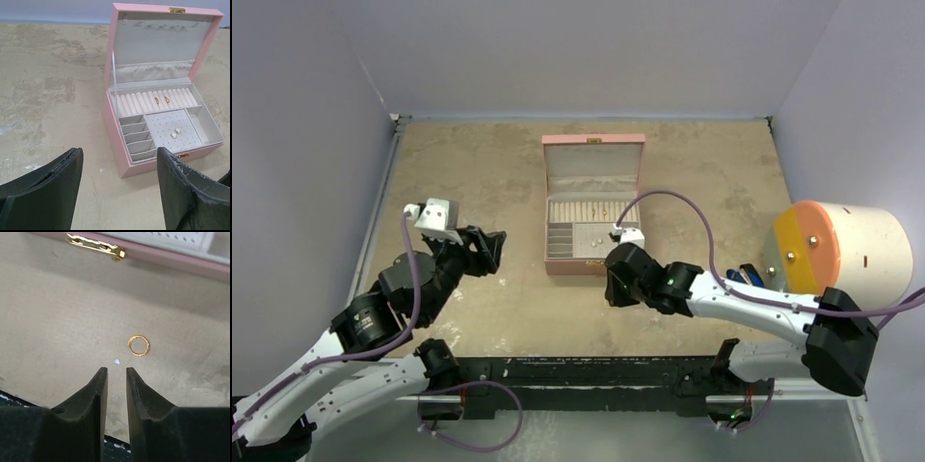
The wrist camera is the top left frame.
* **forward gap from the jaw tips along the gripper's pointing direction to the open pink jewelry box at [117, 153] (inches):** 6
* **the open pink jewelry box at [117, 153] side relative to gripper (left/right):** left
